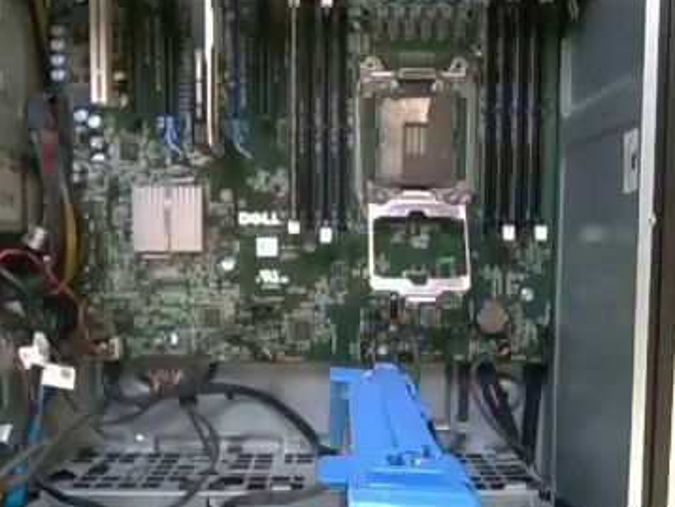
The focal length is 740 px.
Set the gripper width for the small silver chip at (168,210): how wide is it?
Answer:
It measures about 1.7 in.
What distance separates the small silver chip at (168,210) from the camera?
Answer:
18.4 in or so.
